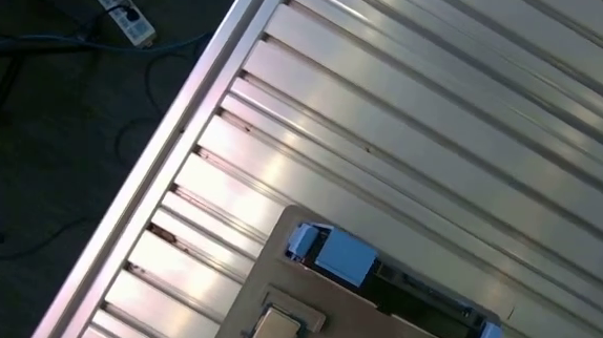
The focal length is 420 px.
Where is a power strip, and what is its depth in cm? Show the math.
Position in the image: (140, 29)
Edges: (112, 18), (132, 2)
Size in the image = sqrt((132 - 112)**2 + (18 - 2)**2) = 26 px
Physical size ~ 7.3 cm
Depth = focal length * physical size / size in the image = 420 * 7.3 / 26 = 117.9 cm
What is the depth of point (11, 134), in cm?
119.0
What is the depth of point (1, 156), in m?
1.188
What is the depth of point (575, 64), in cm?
38.4
